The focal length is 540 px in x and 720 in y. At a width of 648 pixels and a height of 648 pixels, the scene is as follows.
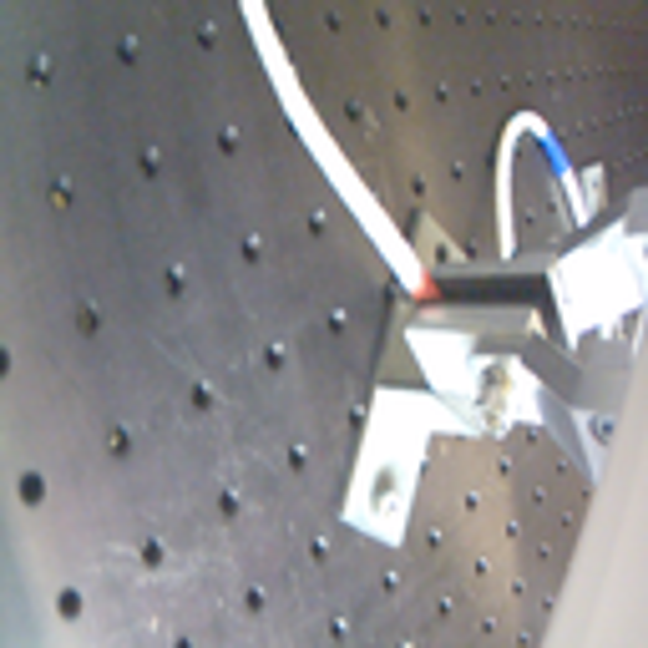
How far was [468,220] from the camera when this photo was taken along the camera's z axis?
0.210m

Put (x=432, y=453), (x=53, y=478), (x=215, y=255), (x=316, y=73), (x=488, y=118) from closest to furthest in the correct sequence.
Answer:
(x=53, y=478) → (x=215, y=255) → (x=316, y=73) → (x=432, y=453) → (x=488, y=118)

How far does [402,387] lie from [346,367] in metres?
0.018

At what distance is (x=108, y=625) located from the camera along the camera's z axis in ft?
0.406

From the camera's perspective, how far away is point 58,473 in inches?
4.65

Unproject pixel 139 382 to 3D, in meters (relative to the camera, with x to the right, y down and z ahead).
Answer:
(-0.046, 0.010, 0.131)

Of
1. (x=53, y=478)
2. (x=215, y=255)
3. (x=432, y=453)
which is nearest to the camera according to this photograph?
(x=53, y=478)

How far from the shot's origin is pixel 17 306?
0.114 metres

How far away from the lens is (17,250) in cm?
11.4

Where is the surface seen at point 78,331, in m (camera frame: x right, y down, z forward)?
(-0.059, 0.001, 0.122)

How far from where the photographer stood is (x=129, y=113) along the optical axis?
13.0 centimetres

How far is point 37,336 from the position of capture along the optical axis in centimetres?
11.6

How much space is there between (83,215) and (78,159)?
11 millimetres

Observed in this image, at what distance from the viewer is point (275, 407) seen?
15.5cm

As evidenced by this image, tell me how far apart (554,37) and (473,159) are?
0.107 metres

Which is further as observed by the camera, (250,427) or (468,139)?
(468,139)

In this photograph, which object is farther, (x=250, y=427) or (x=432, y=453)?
(x=432, y=453)

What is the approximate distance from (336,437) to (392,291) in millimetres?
43

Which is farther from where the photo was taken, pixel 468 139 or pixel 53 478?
pixel 468 139

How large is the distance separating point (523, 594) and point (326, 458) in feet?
0.442

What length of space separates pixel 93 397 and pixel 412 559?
121mm

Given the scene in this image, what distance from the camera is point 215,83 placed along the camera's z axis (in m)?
0.145

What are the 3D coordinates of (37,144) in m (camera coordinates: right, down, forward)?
(-0.069, -0.034, 0.116)
